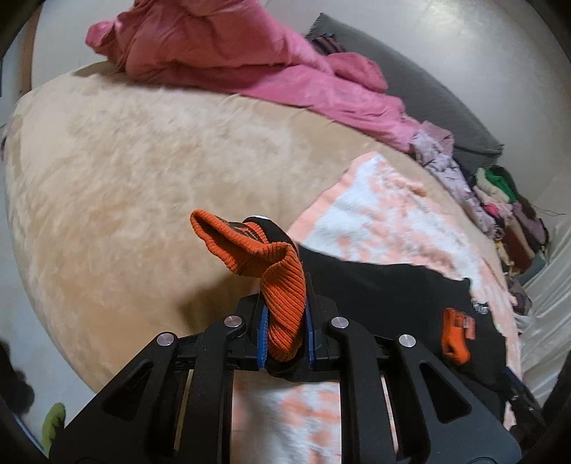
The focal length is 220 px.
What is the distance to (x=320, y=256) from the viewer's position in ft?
0.763

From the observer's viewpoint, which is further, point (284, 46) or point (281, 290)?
point (284, 46)

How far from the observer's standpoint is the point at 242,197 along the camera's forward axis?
0.859 ft

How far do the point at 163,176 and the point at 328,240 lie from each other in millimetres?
218

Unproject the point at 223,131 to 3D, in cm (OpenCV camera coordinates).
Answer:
(-10.8, -16.7, 34.6)

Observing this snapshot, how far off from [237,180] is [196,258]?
12.9 cm

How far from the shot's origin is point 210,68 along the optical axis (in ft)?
1.431

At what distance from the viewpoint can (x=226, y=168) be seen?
0.936 feet

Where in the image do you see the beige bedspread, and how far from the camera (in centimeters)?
(142,178), 21.7 centimeters

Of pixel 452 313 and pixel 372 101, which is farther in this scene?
pixel 372 101

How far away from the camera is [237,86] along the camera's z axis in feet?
1.654

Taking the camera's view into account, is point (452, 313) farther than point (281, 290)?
Yes

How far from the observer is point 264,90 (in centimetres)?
54.6

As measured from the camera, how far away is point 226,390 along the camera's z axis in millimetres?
48

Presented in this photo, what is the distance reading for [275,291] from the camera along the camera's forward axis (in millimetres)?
88

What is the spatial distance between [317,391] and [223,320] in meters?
0.134

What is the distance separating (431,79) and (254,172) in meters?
2.142

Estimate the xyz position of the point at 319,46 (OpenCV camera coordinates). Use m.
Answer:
(0.291, -1.551, 1.392)
